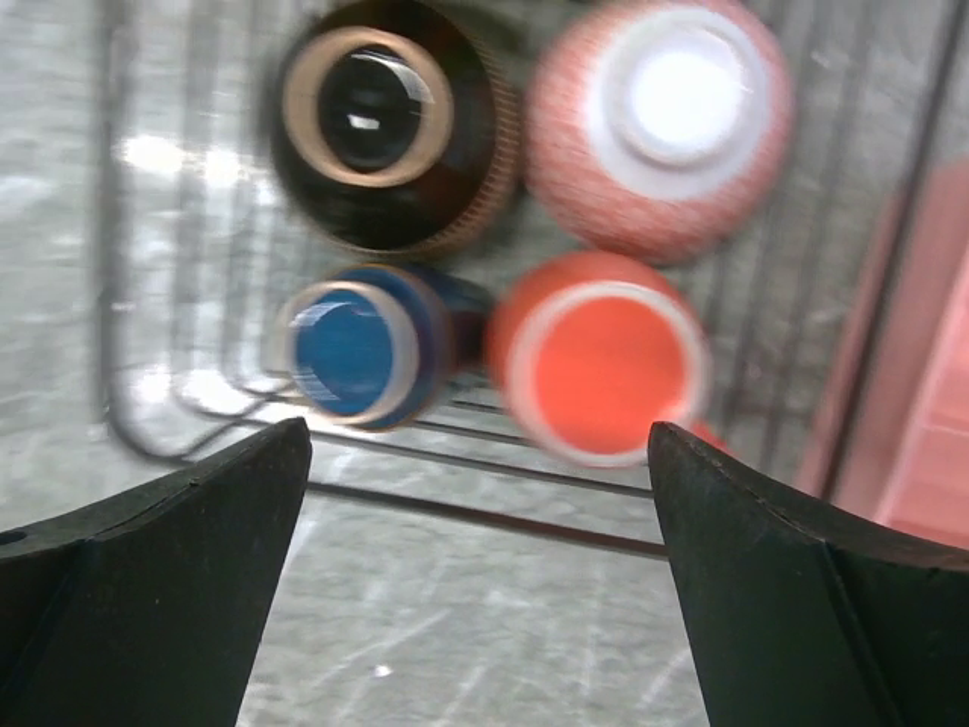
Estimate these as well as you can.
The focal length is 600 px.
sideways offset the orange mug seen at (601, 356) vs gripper right 37 millimeters
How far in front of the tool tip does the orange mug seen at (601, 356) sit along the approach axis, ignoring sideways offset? 34 millimeters
